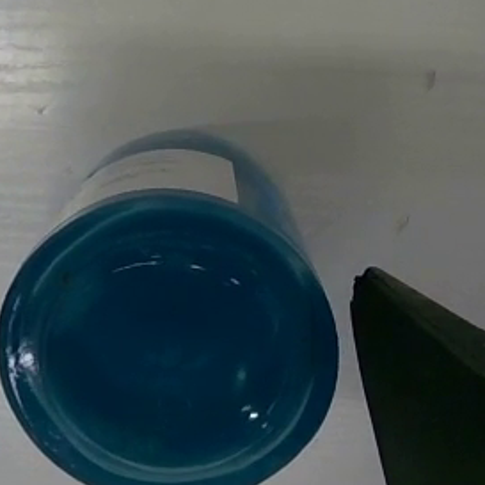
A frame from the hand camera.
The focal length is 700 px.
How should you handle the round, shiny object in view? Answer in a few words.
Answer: Grip its sides gently but firmly
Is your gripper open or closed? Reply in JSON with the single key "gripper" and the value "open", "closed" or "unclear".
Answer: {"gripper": "unclear"}
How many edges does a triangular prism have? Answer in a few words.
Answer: Nine edges
Is the round blue-white tin located at [166, 343] small enough across to fit a 140 millimeters opening?
Answer: yes
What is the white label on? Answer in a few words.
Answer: The side of the blue container
